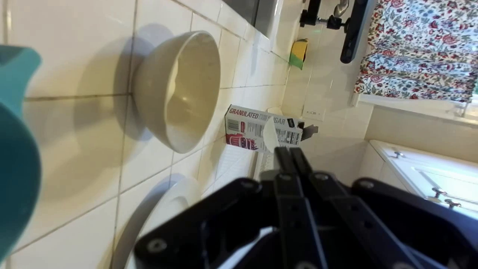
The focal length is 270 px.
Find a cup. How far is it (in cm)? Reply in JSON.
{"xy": [18, 164], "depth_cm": 12.4}
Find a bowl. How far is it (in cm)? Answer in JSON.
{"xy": [155, 86], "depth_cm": 23.2}
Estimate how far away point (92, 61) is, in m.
0.219
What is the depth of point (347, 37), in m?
0.659
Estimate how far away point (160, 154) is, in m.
0.364
